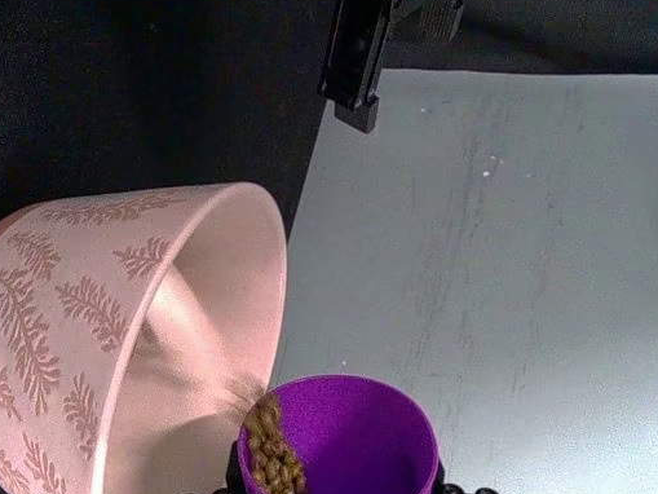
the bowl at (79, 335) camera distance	12.0 cm
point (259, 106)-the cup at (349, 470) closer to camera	the cup at (349, 470)
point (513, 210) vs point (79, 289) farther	point (513, 210)
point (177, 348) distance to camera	23.3 cm
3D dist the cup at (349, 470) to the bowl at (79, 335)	9.6 cm
